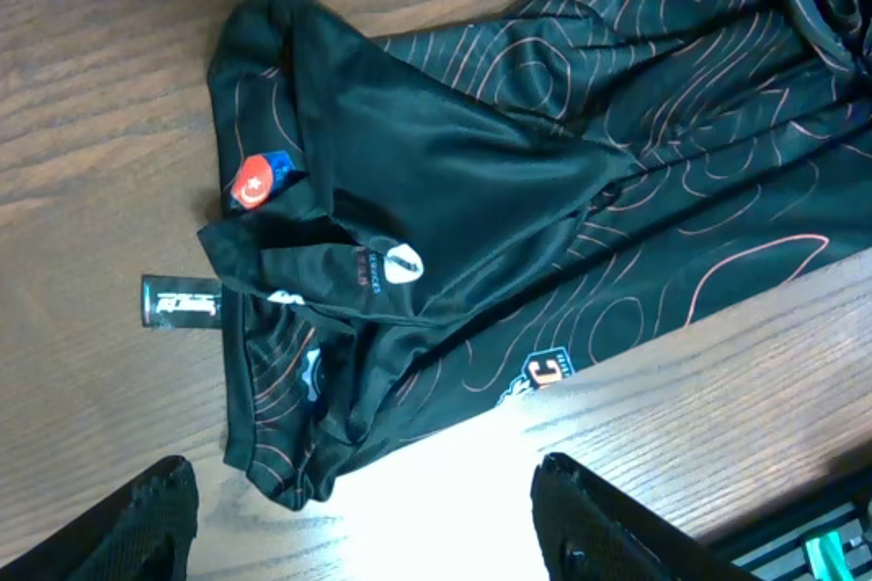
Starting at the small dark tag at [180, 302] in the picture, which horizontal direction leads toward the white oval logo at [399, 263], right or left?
right

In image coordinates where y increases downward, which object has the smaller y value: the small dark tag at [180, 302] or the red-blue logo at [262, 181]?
the red-blue logo

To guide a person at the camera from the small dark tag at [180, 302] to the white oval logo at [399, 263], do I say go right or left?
right

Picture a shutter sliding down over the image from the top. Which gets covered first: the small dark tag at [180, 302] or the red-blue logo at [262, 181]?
the red-blue logo

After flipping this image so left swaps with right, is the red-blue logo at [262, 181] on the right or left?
right

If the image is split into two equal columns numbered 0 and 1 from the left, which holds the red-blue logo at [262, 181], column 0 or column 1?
column 0

